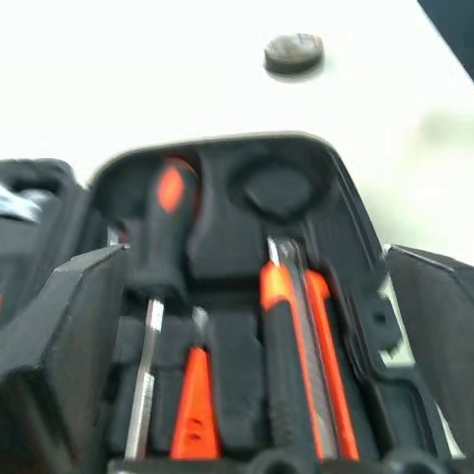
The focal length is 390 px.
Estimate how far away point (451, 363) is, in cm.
7.3
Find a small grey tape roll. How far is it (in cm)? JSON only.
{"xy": [293, 51], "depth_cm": 32.9}
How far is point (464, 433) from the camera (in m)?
0.070
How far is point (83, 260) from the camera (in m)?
0.084
